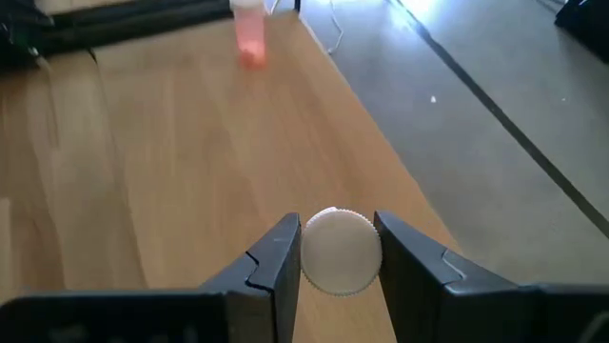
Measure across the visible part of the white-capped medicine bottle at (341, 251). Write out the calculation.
Real span ≈ 2.5 cm
Edge pixels: (341, 209), (341, 295)
Apparent span = 295 - 209 = 86 px
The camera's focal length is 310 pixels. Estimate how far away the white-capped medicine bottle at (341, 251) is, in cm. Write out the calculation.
Depth = focal length × real span / apparent span = 310 × 2.5 / 86 = 9.0 cm
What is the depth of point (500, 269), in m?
1.22
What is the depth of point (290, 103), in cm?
26.9
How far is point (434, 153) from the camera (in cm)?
147.6
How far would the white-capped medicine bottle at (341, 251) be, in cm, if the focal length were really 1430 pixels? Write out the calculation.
Depth = focal length × real span / apparent span = 1430 × 2.5 / 86 = 41.6 cm
